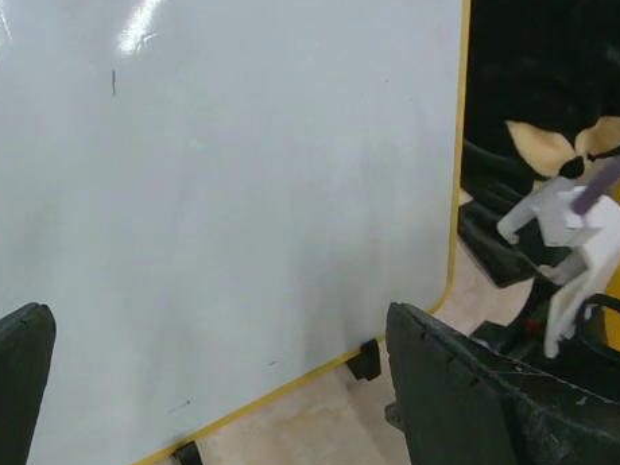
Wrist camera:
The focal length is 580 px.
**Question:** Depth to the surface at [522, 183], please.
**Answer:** approximately 59.0 centimetres

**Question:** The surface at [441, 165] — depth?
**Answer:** approximately 42.5 centimetres

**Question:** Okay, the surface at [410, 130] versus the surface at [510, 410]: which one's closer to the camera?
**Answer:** the surface at [510, 410]

